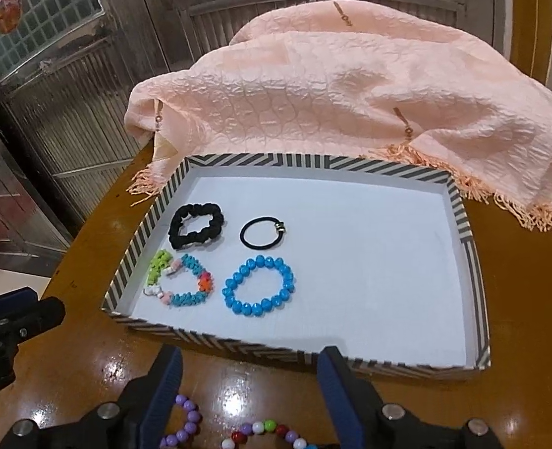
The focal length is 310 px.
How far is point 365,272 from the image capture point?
0.269 m

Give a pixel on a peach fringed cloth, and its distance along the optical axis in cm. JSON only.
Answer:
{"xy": [360, 103], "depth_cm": 38.2}

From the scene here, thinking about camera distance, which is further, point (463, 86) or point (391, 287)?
point (463, 86)

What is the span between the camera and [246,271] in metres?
0.277

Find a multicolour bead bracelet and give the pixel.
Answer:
(182, 282)

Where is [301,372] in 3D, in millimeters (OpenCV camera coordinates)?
(22, 113, 214)

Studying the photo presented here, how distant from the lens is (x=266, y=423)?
182mm

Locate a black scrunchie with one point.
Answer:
[196, 224]

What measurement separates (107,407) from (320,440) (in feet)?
0.565

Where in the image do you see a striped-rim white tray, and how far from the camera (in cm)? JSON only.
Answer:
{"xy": [301, 358], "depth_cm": 20.4}

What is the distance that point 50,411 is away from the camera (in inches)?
7.72

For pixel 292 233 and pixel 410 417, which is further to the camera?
pixel 292 233

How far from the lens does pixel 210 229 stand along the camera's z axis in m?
0.307

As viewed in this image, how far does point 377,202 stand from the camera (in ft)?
1.078

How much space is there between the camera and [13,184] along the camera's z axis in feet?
3.184

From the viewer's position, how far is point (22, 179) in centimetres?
96.0

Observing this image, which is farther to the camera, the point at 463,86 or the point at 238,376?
the point at 463,86

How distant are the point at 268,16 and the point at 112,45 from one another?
0.430m

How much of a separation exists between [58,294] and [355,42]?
56.7 cm

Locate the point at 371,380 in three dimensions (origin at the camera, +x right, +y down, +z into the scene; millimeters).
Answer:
(76, 116, 203)

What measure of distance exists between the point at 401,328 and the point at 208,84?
1.256 ft

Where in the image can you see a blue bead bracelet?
(259, 285)

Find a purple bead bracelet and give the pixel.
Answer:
[182, 425]
